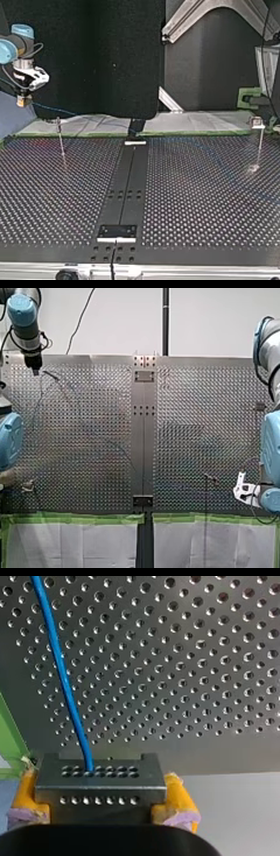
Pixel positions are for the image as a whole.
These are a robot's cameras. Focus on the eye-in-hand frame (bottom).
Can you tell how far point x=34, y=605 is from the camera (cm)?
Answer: Somewhere near 33.8 cm.
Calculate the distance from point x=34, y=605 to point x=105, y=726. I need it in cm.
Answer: It comes to 15.3 cm.
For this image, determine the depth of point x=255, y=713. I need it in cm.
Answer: About 39.8 cm from the camera.
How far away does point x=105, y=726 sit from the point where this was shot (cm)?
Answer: Roughly 42.6 cm from the viewpoint.
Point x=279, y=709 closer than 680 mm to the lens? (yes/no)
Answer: Yes.
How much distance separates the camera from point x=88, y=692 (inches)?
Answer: I'd say 15.8 in.
